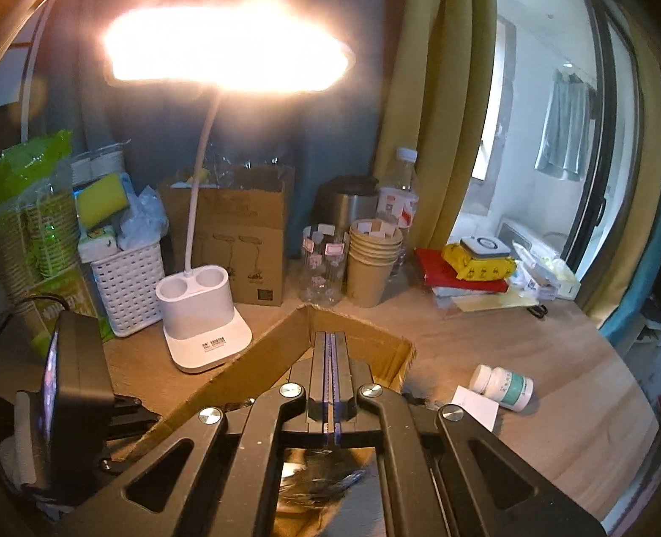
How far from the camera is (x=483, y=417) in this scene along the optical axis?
19.8 centimetres

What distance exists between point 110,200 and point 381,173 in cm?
38.4

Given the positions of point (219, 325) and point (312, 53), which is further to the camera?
point (219, 325)

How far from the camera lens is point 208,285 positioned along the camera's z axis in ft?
0.973

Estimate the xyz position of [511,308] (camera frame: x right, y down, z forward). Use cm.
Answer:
(34.3, 7.4, 40.4)

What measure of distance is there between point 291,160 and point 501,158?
2.252 m

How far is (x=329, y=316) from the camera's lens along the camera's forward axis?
272 mm

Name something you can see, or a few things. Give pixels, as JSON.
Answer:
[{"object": "table", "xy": [564, 374]}]

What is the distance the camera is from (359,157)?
0.387 meters

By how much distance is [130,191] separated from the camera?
246 mm

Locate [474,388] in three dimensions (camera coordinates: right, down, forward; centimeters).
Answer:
(16.2, 13.4, 23.7)

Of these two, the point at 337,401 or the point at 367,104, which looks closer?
the point at 337,401

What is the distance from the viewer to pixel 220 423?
6.1cm

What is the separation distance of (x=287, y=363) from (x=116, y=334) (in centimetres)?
23.4

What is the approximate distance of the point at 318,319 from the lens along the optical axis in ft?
0.916

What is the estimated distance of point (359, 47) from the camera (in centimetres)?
28.4

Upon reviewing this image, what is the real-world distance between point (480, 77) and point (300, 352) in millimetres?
497

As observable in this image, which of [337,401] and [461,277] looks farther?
[461,277]
